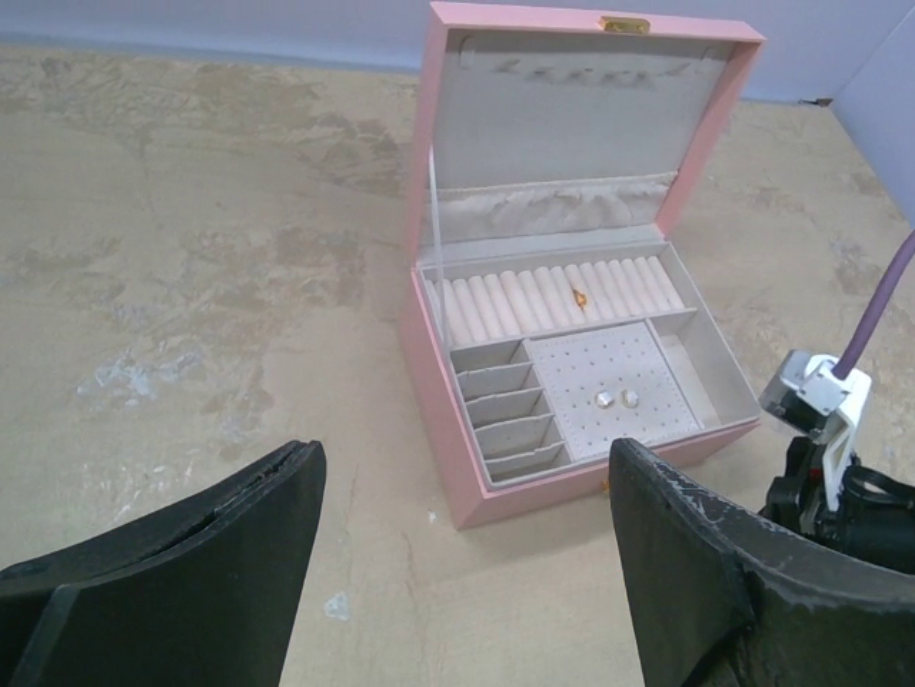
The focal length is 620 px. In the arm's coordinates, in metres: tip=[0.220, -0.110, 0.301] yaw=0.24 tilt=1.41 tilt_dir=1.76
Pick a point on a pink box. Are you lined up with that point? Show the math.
Pink box: at (569, 357)
Where the gripper would land if lowered straight down: (363, 630)
Error right in the image ≈ 0.121 m
Error up in the image ≈ 0.175 m
Image right, in the arm's axes = (cos(yaw), sin(yaw)) = (cos(0.24), sin(0.24)) = (0.971, 0.238)
Image up, in the arm's axes = (-sin(yaw), cos(yaw)) = (-0.238, 0.971)
Move = error right × image right + error up × image up = 0.121 × (0.971, 0.238) + 0.175 × (-0.238, 0.971) = (0.076, 0.199) m
New position = tip + move = (0.220, -0.110) + (0.076, 0.199) = (0.296, 0.089) m
Length of the move = √(0.076² + 0.199²) = 0.213 m
Lined up (within 0.02 m)? 0.213 ≥ 0.02, so no
